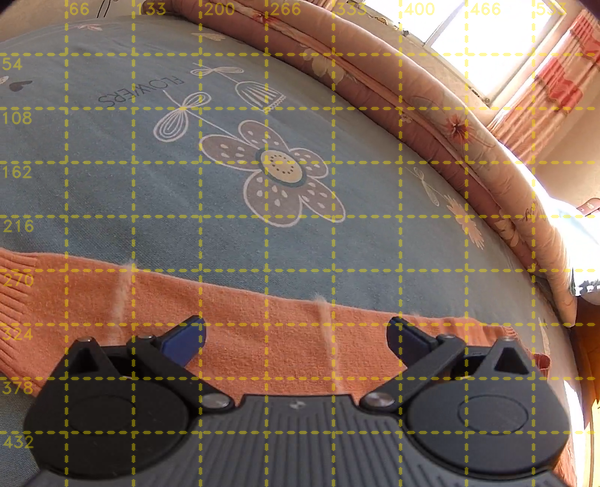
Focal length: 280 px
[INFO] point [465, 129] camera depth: 0.572 meters
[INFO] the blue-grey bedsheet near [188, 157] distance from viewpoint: 0.242 meters
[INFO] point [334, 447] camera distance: 0.045 meters
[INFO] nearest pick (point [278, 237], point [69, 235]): point [69, 235]
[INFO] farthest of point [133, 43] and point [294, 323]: point [133, 43]
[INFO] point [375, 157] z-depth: 0.476 meters
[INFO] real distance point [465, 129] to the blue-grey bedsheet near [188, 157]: 0.669 meters
